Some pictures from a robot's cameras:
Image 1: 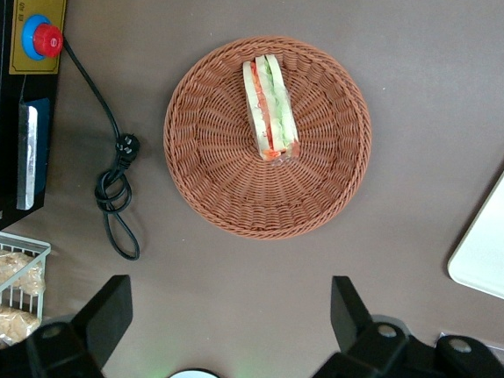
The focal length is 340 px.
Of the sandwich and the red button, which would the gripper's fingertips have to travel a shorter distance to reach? The sandwich
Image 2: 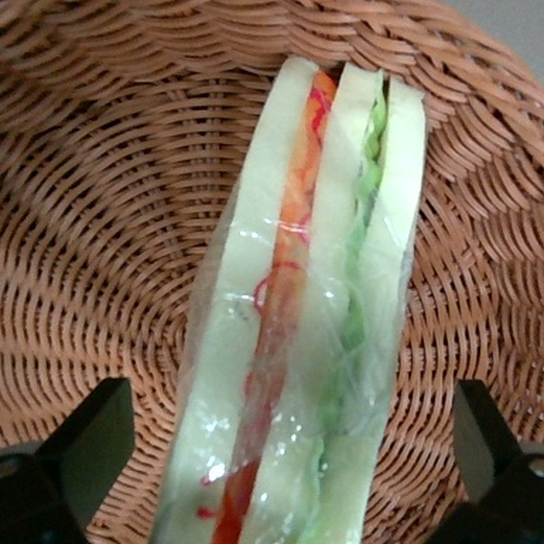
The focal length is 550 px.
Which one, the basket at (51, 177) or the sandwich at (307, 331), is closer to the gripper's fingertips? The sandwich
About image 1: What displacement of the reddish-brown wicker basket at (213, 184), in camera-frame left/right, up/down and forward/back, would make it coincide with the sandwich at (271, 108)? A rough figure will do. Right: 0.09 metres, up: 0.10 metres, back: 0.12 metres
